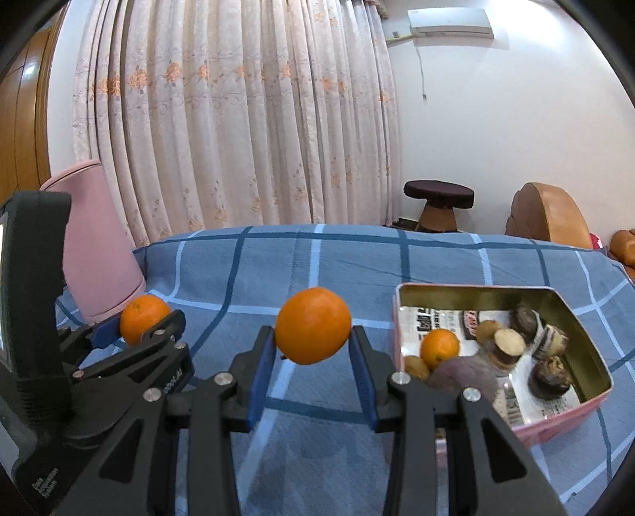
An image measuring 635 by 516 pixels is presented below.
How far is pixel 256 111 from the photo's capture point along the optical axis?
1.005m

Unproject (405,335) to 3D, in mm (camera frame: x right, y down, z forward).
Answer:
(88, 59, 208)

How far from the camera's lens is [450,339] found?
158 mm

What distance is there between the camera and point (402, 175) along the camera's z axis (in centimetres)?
225.6

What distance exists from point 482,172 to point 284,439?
2.486 m

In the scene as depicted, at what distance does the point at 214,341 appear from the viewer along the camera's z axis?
22.9cm

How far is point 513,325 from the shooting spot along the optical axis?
0.173 meters

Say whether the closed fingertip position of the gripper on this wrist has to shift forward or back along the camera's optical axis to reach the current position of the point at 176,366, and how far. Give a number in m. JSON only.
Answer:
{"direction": "back", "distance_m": 0.032}

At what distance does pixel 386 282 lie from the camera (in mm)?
257

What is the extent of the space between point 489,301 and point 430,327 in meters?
0.073

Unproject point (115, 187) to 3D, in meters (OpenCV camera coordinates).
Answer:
(-0.698, -0.301, 0.622)

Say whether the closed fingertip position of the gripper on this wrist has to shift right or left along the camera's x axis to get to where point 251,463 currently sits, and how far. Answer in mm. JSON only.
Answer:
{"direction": "left", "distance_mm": 39}

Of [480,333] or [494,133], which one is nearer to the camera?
[480,333]

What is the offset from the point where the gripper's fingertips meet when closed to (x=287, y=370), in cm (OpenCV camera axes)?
(-2.0, 4.6, 6.2)

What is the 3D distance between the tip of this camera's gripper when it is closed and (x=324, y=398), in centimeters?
6.9

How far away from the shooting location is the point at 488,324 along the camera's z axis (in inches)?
6.96

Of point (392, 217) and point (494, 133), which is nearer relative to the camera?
point (494, 133)

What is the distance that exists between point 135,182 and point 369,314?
3.148ft

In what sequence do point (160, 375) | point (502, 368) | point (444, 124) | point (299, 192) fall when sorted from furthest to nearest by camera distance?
point (444, 124) → point (299, 192) → point (502, 368) → point (160, 375)

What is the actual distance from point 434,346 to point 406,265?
0.390 ft

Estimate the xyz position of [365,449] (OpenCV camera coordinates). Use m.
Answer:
(0.036, 0.117, 0.126)

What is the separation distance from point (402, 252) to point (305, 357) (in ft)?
0.652

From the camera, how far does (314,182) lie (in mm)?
1375

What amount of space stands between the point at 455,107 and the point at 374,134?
89.9 cm

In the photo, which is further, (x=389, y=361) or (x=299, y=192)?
(x=299, y=192)

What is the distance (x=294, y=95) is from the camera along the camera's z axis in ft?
3.630

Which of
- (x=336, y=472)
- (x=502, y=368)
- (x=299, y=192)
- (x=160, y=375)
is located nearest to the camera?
(x=160, y=375)
